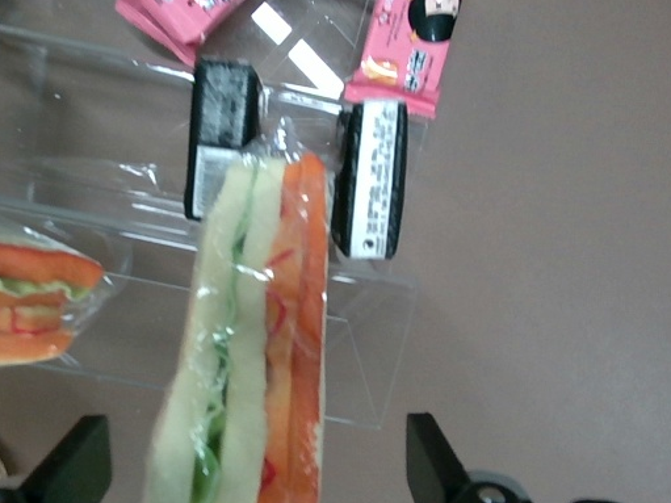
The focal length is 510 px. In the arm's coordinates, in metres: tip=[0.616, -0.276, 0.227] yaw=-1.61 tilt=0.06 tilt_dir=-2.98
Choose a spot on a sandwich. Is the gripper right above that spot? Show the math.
Sandwich: at (251, 364)
Spot straight below the gripper: (263, 411)
Offset right in the picture ≈ -0.004 m
Offset up in the picture ≈ 0.011 m
Picture right, in the arm's axes = (cos(yaw), sin(yaw)) = (cos(-1.61), sin(-1.61)) = (-0.039, -0.999)
Picture up, in the arm's axes = (-sin(yaw), cos(yaw)) = (0.999, -0.039)
Move = offset right × picture right + offset up × picture up = -0.004 × (-0.039, -0.999) + 0.011 × (0.999, -0.039) = (0.011, 0.004) m
Goal = tip + move = (0.616, -0.276) + (0.011, 0.004) = (0.627, -0.272) m
Length of the move = √(0.011² + 0.004²) = 0.012 m
Lined up (within 0.02 m)? 0.012 < 0.02, so yes
